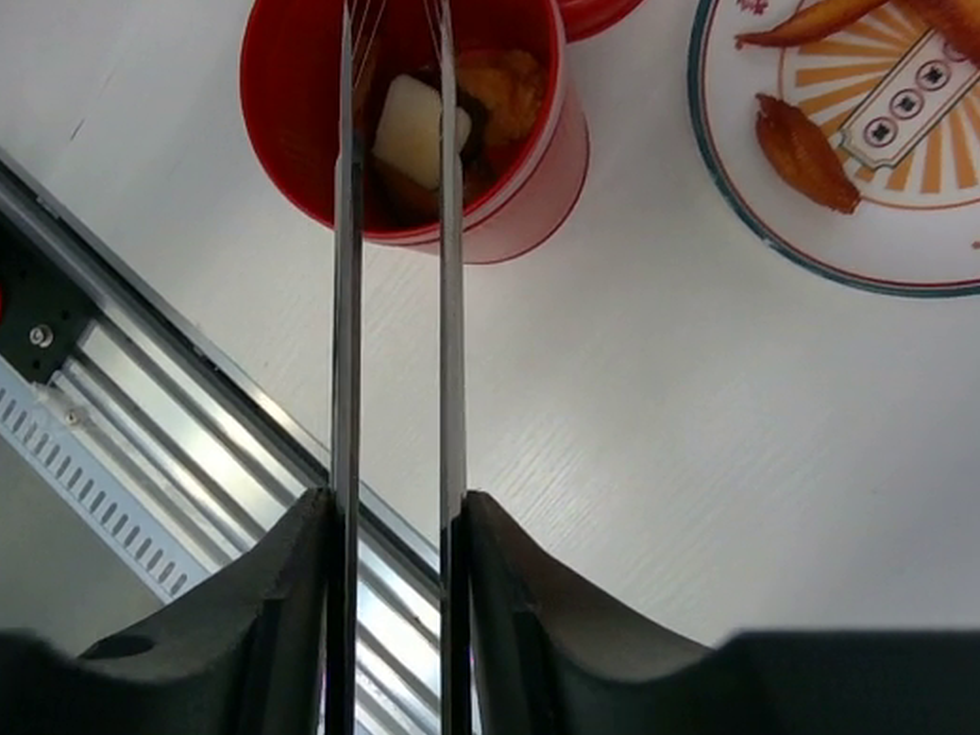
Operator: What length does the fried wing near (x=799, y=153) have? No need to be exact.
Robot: Around 64 millimetres long.
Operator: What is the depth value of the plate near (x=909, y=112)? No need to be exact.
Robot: It's 313 millimetres away.
